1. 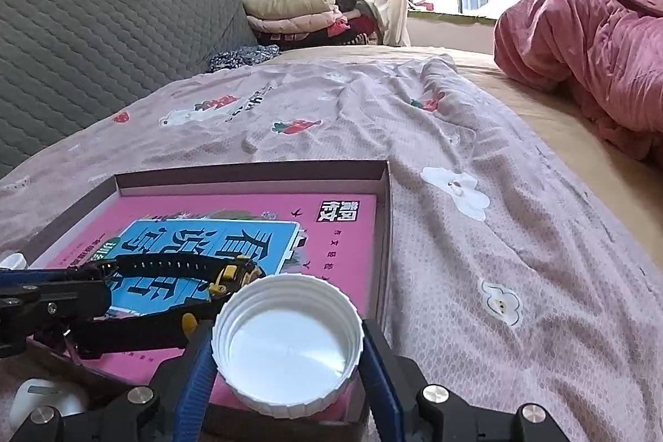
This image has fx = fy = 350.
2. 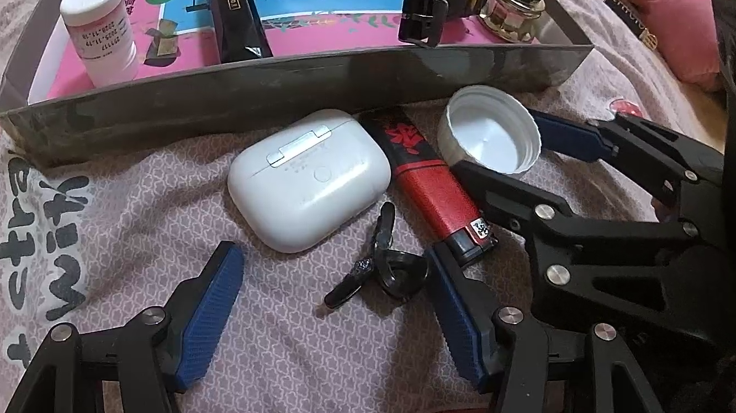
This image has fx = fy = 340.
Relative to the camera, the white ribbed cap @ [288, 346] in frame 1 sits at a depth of 11.4 cm.
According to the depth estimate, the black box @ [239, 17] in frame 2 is 12.8 cm from the camera.
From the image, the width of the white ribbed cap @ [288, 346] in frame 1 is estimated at 4.9 cm.
